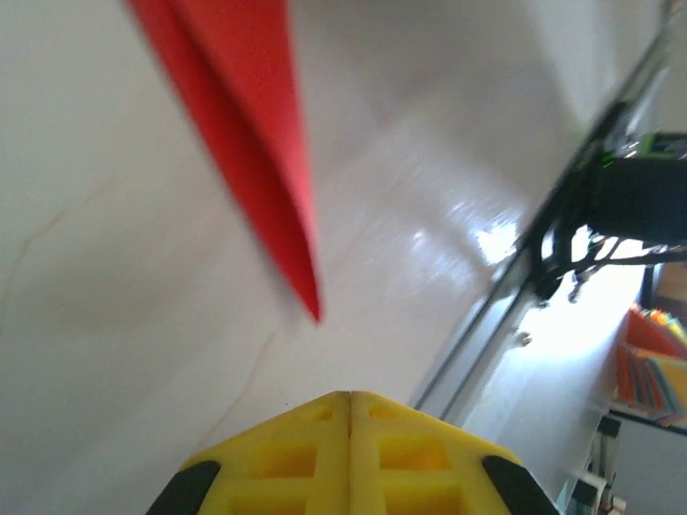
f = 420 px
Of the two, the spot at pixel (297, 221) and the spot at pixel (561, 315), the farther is the spot at pixel (561, 315).
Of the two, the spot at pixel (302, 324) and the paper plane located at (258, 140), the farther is the spot at pixel (302, 324).
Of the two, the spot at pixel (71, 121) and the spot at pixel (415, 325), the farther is the spot at pixel (415, 325).
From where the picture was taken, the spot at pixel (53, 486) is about 8.9 cm away.
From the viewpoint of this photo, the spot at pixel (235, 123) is 10.3 cm away.
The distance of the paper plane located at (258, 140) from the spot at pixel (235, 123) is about 0.7 cm.
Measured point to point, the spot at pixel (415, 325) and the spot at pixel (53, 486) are 13.7 cm apart.
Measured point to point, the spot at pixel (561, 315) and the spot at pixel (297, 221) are 31.3 cm apart.
